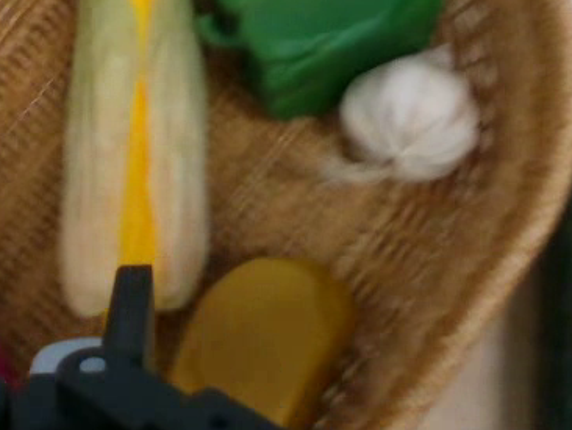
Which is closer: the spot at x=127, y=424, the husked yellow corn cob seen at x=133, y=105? The spot at x=127, y=424.
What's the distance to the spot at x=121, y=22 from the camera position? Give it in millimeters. 336 mm.
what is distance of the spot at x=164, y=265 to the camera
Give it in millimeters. 320 mm.
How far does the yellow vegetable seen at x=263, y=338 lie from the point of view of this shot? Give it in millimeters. 308 mm.
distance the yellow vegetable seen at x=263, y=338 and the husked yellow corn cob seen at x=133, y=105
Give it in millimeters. 92 mm.
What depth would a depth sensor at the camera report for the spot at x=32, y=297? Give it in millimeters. 366 mm.
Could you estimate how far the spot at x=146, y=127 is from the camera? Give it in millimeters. 324 mm.
